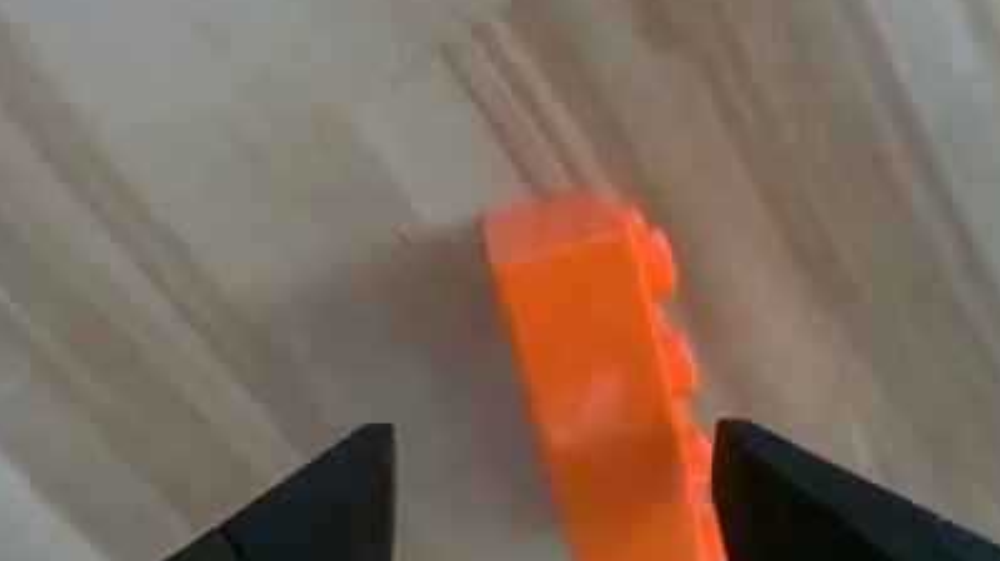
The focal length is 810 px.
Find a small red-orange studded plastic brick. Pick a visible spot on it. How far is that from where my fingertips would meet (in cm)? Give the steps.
Where the fingertips would meet: at (565, 452), depth ≈ 10.9 cm
Small red-orange studded plastic brick: at (585, 271), depth ≈ 10.3 cm
Forward = object depth - fingertip depth = 10.3 - 10.9 = -0.6 cm
Right of the fingertips ≈ 0.2 cm
Down from the fingertips ≈ -2.4 cm
Distance = √(forward² + right² + down²) = √((-0.6)² + 0.2² + (-2.4)²) = 2.5 cm
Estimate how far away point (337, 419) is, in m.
0.143
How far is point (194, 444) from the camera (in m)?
0.144
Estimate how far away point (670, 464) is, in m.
0.111
